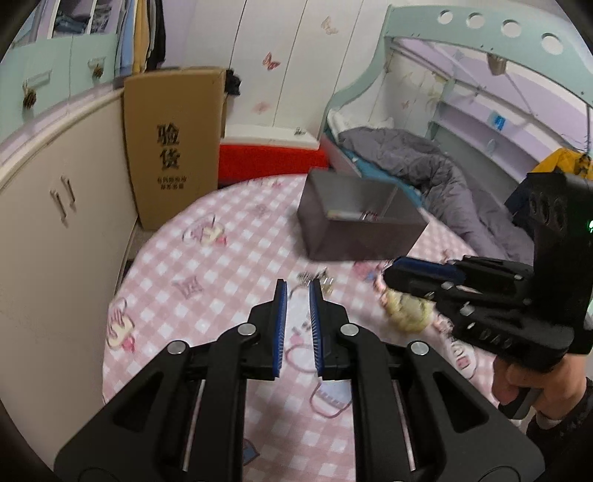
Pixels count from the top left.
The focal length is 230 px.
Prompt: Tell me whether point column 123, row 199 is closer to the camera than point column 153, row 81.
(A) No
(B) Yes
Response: (A)

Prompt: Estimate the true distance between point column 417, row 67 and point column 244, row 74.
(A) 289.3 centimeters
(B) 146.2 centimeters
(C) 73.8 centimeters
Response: (B)

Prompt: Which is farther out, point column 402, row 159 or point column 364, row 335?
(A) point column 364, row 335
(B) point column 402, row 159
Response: (B)

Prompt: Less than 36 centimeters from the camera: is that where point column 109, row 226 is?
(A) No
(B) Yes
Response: (A)

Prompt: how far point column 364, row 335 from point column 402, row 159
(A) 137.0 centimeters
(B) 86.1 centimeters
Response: (A)

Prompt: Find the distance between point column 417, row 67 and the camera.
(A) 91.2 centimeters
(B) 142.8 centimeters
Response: (B)

